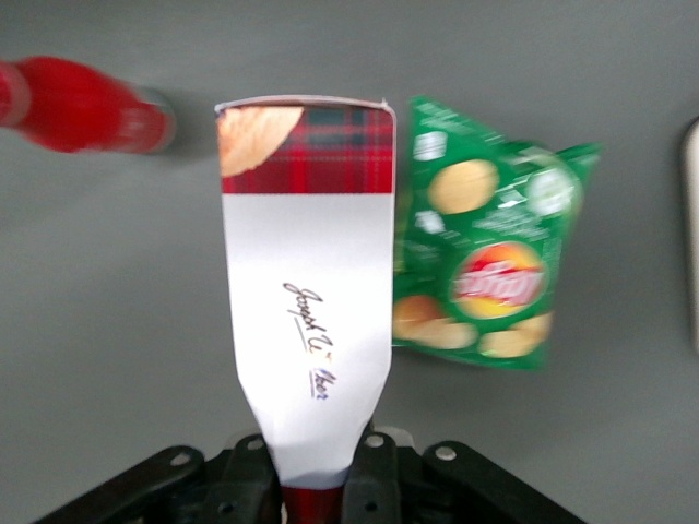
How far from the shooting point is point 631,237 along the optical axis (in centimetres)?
37.7

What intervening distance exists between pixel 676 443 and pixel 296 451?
0.499 m

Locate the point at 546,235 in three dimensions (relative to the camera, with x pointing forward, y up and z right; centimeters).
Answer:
(30.7, 2.4, 14.1)

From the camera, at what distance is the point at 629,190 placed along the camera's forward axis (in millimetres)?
367

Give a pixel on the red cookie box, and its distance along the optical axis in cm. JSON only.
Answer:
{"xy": [308, 296], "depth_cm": 10.0}

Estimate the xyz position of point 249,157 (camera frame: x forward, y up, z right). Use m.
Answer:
(0.093, 0.024, -0.023)

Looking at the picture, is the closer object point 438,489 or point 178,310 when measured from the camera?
point 438,489

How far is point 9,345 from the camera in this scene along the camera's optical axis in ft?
1.177

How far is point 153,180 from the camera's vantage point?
336 mm

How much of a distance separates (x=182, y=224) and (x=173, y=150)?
5.9 centimetres

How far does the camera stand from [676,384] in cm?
41.9

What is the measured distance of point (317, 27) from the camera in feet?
1.050

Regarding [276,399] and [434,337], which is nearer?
[276,399]

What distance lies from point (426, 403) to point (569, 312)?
0.517ft

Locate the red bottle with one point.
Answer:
(76, 104)

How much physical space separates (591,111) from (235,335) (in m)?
0.363

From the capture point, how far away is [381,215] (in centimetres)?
9.8

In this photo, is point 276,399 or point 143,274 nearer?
point 276,399

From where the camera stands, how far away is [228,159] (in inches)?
3.71
